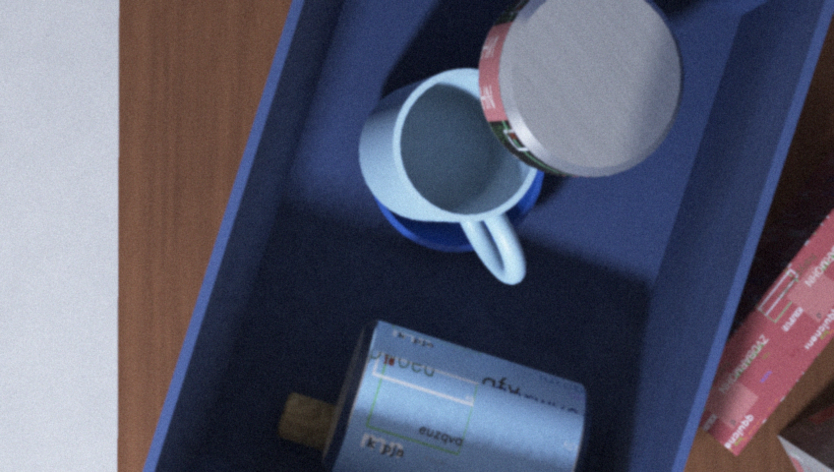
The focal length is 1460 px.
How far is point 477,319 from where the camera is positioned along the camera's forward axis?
73.2 centimetres

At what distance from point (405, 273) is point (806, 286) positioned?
19.8 cm

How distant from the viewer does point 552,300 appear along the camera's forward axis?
0.731m

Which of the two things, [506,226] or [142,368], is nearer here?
[506,226]

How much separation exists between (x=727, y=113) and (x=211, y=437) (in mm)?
299

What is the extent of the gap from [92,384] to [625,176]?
0.749 metres

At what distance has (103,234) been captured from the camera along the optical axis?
52.59 inches

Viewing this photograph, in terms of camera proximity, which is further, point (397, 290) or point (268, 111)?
point (397, 290)

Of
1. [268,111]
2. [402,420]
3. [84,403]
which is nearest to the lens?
[268,111]

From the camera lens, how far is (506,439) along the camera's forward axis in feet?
2.109

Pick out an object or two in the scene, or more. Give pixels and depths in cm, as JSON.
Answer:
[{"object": "mug", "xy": [446, 165], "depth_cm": 71.0}]

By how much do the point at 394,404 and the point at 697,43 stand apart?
0.244 metres

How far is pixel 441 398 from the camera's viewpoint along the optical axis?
0.643m

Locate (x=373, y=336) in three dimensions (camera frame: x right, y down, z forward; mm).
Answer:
(-20, 45, 655)

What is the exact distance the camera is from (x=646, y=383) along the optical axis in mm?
670

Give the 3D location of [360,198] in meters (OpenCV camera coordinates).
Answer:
(-0.028, -0.019, 0.730)

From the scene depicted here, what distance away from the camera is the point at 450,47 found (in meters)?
0.728

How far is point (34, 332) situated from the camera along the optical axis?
1.338m
